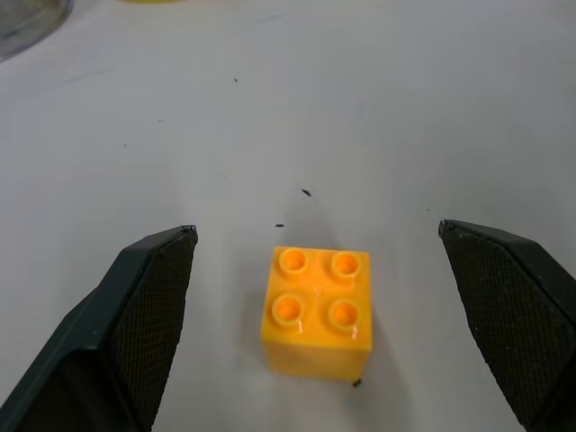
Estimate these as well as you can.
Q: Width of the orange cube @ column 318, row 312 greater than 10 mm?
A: yes
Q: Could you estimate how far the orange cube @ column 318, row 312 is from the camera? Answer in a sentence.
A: The distance between the lens and the orange cube @ column 318, row 312 is 112 mm.
